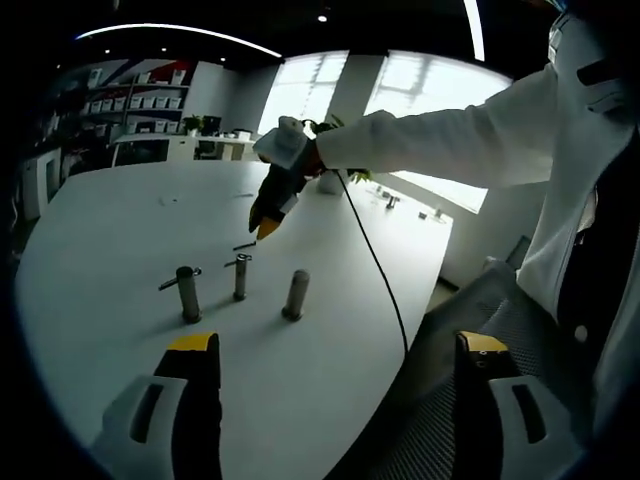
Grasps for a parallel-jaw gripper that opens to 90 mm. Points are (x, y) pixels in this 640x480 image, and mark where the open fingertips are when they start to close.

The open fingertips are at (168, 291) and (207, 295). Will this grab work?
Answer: Yes

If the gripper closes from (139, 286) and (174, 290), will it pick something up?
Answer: No

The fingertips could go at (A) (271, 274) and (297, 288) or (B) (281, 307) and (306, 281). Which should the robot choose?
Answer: B

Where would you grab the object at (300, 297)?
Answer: [[284, 289], [308, 299]]

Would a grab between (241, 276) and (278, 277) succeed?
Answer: No

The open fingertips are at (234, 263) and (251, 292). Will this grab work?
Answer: Yes

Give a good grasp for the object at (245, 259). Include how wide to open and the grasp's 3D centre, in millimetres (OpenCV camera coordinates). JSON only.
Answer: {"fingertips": [[218, 277], [266, 274]], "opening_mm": 63, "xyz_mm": [-113, 40, 242]}

